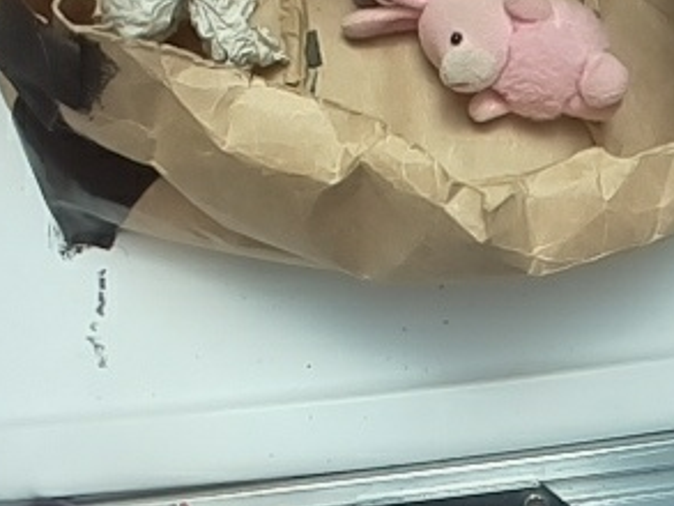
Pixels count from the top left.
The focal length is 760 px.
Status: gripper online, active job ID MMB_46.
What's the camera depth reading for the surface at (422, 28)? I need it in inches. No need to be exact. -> 11
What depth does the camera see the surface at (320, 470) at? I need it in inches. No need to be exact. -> 11
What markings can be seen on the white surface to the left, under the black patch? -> There is a column of small, dark, scribble-like marks.
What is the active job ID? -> The active job ID is MMB_46.
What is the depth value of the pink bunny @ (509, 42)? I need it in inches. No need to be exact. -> 10
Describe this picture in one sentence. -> An open brown paper bag on a white surface holds a pink plush bunny and some crumpled, pale paper-like material.
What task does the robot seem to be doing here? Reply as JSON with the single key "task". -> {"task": "putting items into a paper bag or taking them out of it"}
